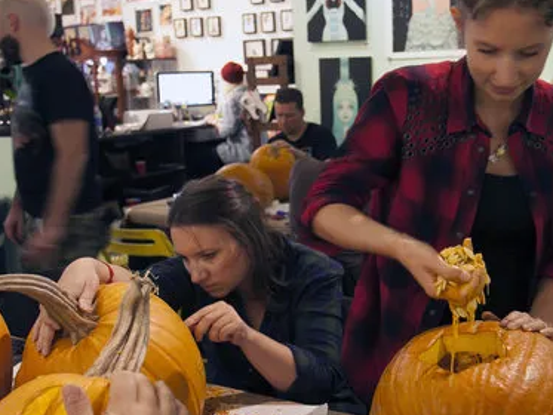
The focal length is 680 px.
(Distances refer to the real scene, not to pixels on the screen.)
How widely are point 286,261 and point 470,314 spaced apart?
95cm

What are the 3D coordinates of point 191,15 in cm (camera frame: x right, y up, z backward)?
(-97, 223, -806)

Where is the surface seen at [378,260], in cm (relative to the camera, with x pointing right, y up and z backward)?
(23, -12, -149)

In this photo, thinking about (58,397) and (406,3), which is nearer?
(58,397)

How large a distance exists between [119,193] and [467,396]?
4.94 m

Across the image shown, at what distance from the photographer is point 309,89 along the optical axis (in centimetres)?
496

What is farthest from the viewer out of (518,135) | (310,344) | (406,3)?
(406,3)

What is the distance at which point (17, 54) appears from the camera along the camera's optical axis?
9.52 ft

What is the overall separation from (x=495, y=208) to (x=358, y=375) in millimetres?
498

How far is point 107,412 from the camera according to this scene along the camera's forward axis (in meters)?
0.70

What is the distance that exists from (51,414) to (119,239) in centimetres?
285

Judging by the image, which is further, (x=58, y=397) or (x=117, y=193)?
(x=117, y=193)

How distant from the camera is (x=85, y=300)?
116 centimetres

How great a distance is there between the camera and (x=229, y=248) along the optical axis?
1790 millimetres

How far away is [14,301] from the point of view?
2071 millimetres

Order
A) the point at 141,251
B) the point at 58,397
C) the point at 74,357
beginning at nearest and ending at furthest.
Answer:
the point at 58,397
the point at 74,357
the point at 141,251

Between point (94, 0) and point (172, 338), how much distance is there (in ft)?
27.8

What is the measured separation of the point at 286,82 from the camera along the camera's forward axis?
202 inches

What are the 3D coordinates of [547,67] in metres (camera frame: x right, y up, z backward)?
(1.71, 0.89, -4.13)

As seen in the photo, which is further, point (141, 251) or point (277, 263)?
point (141, 251)

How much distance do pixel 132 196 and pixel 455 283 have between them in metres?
4.78

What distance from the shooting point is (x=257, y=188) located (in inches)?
152

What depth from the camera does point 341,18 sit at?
15.1 feet
